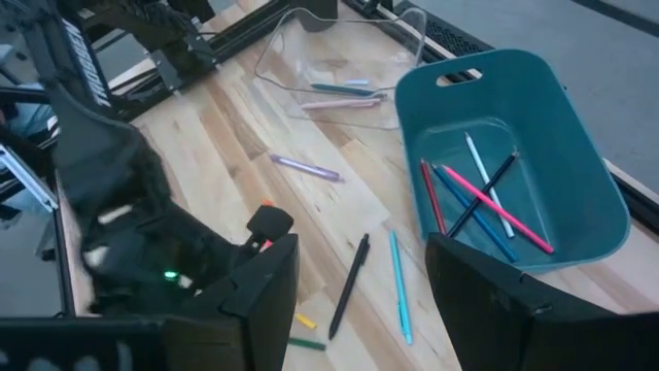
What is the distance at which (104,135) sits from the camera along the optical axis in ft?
0.957

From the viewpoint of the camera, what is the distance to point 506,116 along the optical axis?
1.597 feet

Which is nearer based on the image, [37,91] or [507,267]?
[507,267]

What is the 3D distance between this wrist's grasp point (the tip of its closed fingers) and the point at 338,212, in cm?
39.4

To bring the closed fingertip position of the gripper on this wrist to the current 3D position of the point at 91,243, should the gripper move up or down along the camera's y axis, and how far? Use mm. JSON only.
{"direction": "down", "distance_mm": 29}

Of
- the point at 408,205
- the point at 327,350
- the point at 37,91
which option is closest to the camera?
the point at 327,350

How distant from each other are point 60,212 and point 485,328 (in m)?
0.802

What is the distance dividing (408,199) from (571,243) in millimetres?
201

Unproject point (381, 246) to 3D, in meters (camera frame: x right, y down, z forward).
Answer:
(0.071, 0.082, 0.463)

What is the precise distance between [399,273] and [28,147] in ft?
2.471

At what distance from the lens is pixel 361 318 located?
1.394 ft

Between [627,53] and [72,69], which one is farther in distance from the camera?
[627,53]

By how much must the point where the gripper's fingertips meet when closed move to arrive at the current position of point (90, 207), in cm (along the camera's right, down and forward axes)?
(-21.8, -0.1, 17.7)

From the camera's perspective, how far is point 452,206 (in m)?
0.462

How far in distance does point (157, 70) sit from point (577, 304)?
88.3cm

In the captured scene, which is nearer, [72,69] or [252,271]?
[252,271]

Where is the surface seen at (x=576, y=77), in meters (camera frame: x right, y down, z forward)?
(1.111, -0.494, 1.492)

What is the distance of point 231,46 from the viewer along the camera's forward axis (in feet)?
2.435

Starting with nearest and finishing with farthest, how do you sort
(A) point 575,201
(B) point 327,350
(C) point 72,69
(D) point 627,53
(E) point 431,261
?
(E) point 431,261 → (C) point 72,69 → (A) point 575,201 → (B) point 327,350 → (D) point 627,53

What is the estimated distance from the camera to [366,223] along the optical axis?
485 mm

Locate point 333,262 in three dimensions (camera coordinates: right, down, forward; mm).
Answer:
(4, 105, 469)

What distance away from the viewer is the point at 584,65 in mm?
1511

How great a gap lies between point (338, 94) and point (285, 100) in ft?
0.341

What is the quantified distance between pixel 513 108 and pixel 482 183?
0.115m

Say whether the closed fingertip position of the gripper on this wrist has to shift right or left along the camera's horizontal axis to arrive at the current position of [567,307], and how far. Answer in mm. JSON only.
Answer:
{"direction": "right", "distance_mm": 32}

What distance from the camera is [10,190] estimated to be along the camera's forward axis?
683 millimetres

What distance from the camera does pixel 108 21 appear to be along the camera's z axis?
1.503 ft
